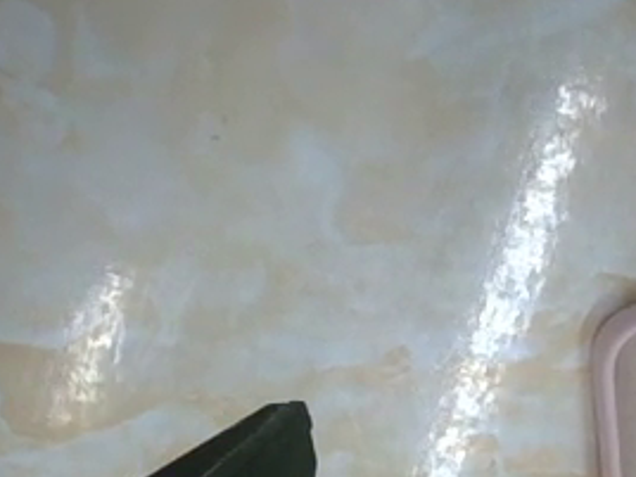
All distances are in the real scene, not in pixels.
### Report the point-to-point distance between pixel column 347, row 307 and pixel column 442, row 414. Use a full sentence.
Measured in 3D, the distance from pixel column 347, row 307 to pixel column 442, row 414 is 41 millimeters.

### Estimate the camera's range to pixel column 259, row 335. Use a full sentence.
The depth of pixel column 259, row 335 is 259 millimeters.

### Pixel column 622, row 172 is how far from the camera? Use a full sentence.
From the lens, pixel column 622, row 172 is about 254 millimeters away.

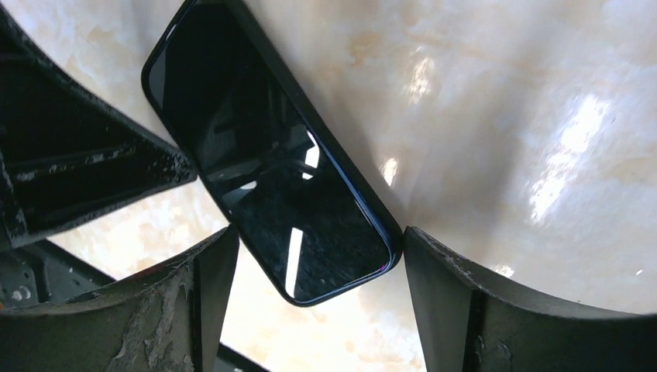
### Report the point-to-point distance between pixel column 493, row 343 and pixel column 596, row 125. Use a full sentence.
Measured in 3D, the distance from pixel column 493, row 343 to pixel column 596, row 125 is 93 millimeters.

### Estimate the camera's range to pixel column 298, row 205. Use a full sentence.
The depth of pixel column 298, row 205 is 162 millimeters.

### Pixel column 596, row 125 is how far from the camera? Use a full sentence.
From the lens, pixel column 596, row 125 is about 116 millimeters away.

